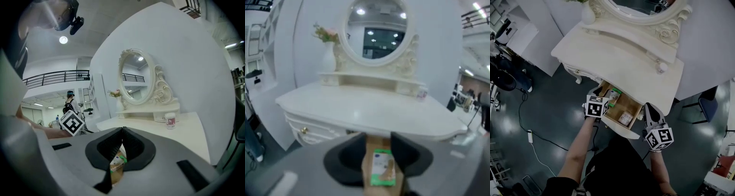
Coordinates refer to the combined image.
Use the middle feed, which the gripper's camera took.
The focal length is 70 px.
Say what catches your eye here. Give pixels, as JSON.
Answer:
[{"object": "green-and-white packet", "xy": [382, 167]}]

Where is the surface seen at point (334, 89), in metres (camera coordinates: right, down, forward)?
(-0.205, -0.053, 0.427)

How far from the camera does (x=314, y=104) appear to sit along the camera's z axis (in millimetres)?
265

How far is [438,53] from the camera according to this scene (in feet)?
1.183

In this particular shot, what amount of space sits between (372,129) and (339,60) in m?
0.524

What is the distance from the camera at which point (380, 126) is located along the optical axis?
7.37 inches

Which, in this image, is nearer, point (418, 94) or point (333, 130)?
point (333, 130)

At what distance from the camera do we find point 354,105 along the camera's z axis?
0.278 meters

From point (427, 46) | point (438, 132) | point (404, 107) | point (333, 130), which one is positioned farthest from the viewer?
point (427, 46)

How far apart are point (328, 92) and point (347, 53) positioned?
1.007 feet

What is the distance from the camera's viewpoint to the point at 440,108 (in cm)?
26.3

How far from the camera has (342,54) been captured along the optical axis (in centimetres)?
47.4

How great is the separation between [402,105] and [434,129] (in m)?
0.154

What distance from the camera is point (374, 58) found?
0.469 metres

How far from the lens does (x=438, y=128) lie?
0.155 meters

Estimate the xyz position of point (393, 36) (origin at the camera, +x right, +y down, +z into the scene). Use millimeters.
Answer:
(168, -439, 391)

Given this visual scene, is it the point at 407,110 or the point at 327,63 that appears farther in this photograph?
the point at 327,63

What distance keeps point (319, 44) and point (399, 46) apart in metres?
0.675
